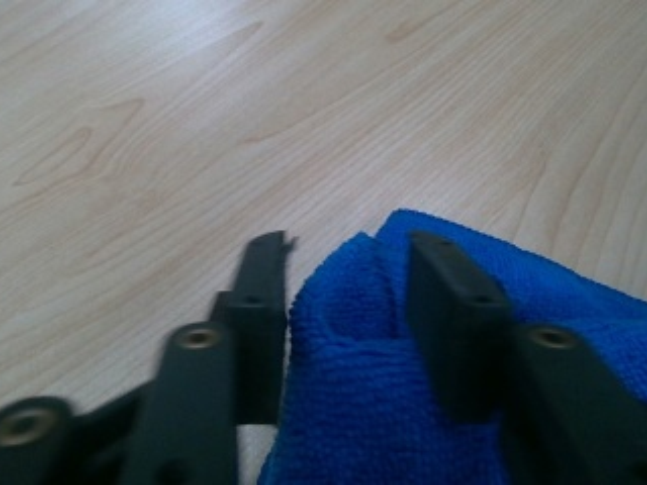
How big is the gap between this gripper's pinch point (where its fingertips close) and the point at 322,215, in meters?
0.055

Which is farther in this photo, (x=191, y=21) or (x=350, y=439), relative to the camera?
(x=191, y=21)

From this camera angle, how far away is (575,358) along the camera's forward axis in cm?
6.6

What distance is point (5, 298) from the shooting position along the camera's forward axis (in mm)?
143

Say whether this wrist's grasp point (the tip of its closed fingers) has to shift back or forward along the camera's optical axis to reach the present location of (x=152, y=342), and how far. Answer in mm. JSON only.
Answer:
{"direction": "forward", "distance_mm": 26}

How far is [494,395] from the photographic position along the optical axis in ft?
0.256

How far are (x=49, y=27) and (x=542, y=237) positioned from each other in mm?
240

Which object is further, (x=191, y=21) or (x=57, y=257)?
(x=191, y=21)

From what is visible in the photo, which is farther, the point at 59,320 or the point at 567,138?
the point at 567,138

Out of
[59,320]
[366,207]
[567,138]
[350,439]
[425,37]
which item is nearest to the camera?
[350,439]

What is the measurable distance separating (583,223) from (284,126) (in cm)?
12.4

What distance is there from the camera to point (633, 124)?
0.198 metres

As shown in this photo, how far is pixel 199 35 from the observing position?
0.207 metres

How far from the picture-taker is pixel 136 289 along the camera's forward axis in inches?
5.81

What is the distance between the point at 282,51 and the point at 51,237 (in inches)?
5.08

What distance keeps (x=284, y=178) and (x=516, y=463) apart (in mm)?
128

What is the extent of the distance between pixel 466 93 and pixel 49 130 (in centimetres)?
18.1

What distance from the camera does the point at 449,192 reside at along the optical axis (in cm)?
17.5

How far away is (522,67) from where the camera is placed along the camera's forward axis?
21.0cm

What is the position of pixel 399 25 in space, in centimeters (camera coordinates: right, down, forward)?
(3.7, -10.8, 21.9)

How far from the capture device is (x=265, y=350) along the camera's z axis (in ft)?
0.245

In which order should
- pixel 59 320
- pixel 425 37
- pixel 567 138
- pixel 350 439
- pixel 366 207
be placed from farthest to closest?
1. pixel 425 37
2. pixel 567 138
3. pixel 366 207
4. pixel 59 320
5. pixel 350 439

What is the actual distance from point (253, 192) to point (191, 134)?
0.040 metres

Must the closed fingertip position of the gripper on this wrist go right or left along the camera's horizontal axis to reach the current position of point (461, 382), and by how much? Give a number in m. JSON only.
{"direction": "right", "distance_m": 0.020}

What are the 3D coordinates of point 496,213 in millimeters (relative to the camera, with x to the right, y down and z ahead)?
(66, -11, 172)

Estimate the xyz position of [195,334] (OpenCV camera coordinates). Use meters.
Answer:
(-0.021, 0.015, 0.070)

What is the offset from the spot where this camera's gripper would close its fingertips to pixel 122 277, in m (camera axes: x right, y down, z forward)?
(-0.074, 0.005, 0.035)
